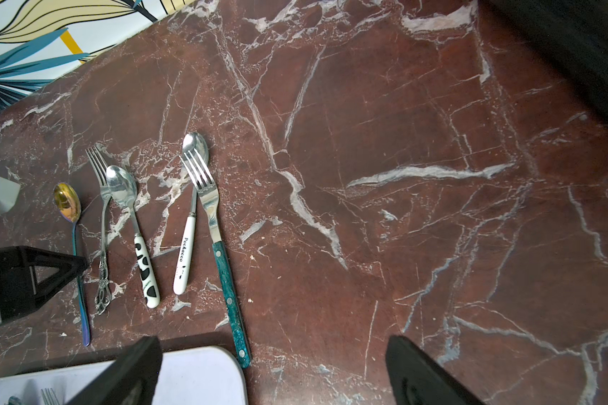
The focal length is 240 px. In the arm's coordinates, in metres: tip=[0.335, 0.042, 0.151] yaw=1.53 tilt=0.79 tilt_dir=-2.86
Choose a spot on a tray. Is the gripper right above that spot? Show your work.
Tray: pixel (201, 382)
Going straight down, the gripper lands at: (318, 311)
Gap right in the image ≈ -0.118 m
Gap up in the image ≈ -0.067 m
Image right, in the arm's axes = (cos(yaw), sin(yaw)) = (cos(1.53), sin(1.53)) = (0.041, 0.999)
Image up, in the arm's axes = (-sin(yaw), cos(yaw)) = (-0.999, 0.041)
Move = gap right * image right + gap up * image up = -0.118 * (0.041, 0.999) + (-0.067) * (-0.999, 0.041) = (0.062, -0.121) m
Goal = tip + move = (0.335, 0.042) + (0.062, -0.121) = (0.397, -0.079) m
Distance to move = sqrt(0.062^2 + (-0.121)^2) = 0.136 m
Lined up (within 0.02 m)? 0.136 >= 0.02, so no
